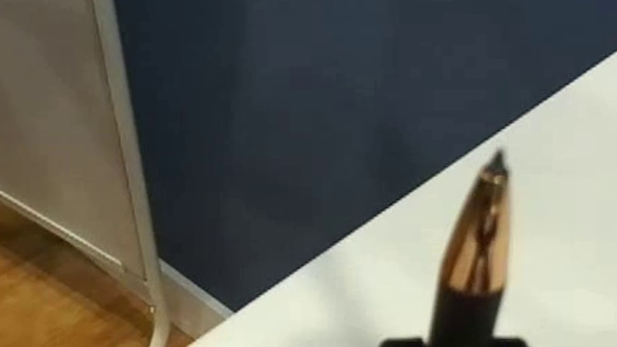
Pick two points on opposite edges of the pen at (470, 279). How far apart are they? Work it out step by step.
Physical span ~ 1.0 cm
Opposite edges: (439, 272), (505, 288)
Apparent span = sqrt((505 - 439)**2 + (288 - 272)**2) = 68 px
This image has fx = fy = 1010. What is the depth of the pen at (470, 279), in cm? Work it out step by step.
Depth = focal length * physical span / apparent span = 1010 * 1.0 / 68 = 14.9 cm
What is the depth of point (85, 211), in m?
1.169
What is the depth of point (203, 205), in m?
1.198
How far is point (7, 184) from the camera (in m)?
1.252
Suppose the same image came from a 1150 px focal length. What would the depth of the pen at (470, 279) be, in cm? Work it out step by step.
Depth = focal length * physical span / apparent span = 1150 * 1.0 / 68 = 16.9 cm
